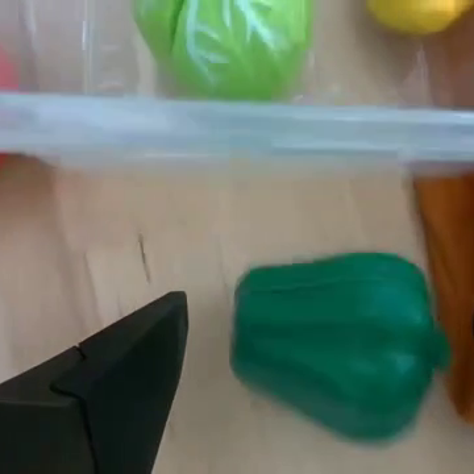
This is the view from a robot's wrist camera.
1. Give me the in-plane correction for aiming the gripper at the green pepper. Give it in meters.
0.001 to the right; 0.002 down
